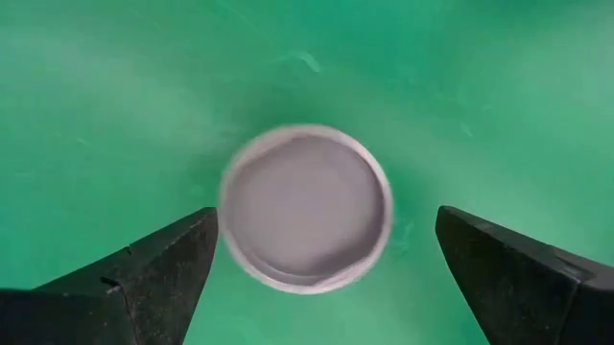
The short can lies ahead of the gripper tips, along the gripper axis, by 27mm.
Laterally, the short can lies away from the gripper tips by 10mm left.
